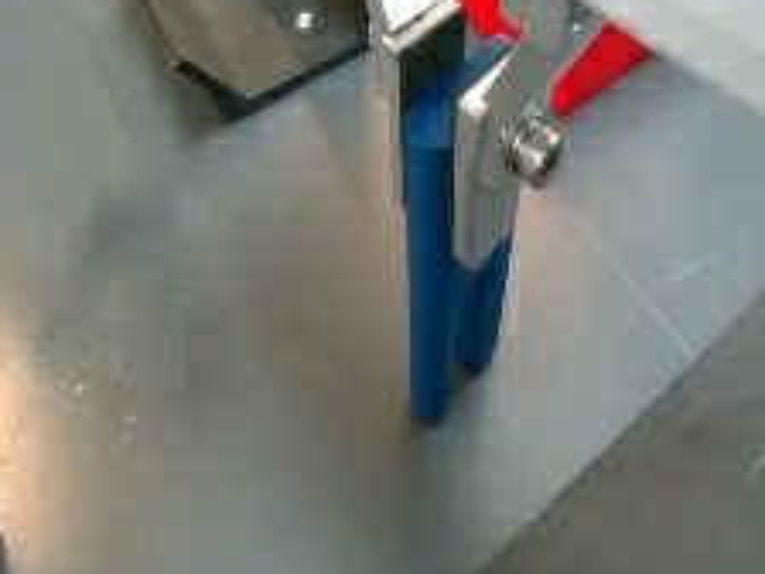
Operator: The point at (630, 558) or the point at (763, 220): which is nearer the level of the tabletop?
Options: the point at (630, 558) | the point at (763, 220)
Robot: the point at (763, 220)
